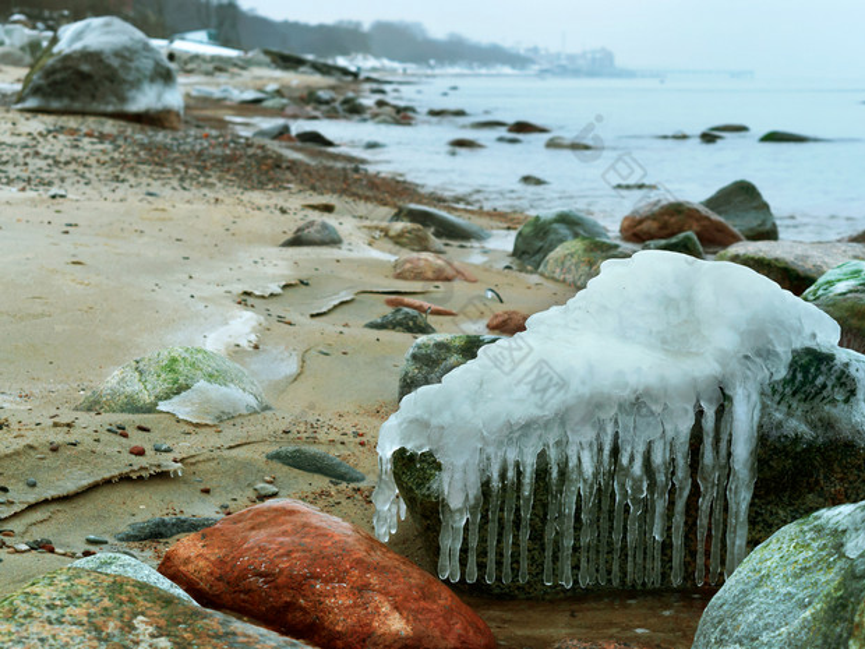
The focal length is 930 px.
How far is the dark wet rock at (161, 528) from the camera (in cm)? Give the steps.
Opposite edges: (118, 533), (218, 521)
True size ≈ 31.6 cm
Size in pixels = √((218 - 118)² + (533 - 521)²) = 101 px
Distance from the camera = focal length · true size / size in pixels = 930 · 31.6 / 101 = 291.0 cm
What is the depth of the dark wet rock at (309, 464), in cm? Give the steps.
Opposite edges: (269, 452), (365, 480)
True size ≈ 37.8 cm
Size in pixels = √((365 - 269)² + (480 - 452)²) = 100 px
Distance from the camera = focal length · true size / size in pixels = 930 · 37.8 / 100 = 351.5 cm
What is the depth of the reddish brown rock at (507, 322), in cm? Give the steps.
Opposite edges: (486, 323), (526, 328)
True size ≈ 25.1 cm
Size in pixels = √((526 - 486)² + (328 - 323)²) = 40 px
Distance from the camera = focal length · true size / size in pixels = 930 · 25.1 / 40 = 583.6 cm
